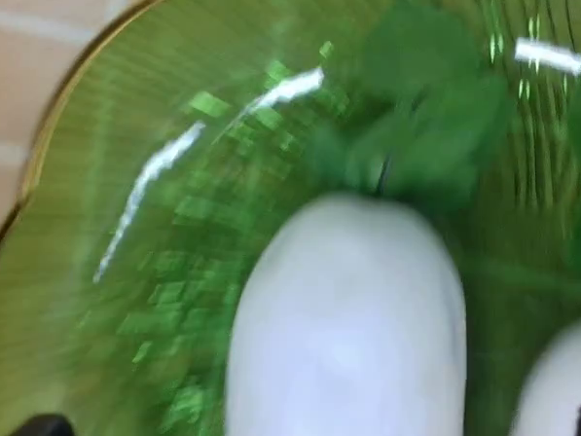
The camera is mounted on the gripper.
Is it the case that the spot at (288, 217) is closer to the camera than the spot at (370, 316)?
nope
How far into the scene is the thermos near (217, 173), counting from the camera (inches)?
can't see any thermos
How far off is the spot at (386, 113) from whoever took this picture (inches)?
about 7.7 in
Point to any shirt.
not found
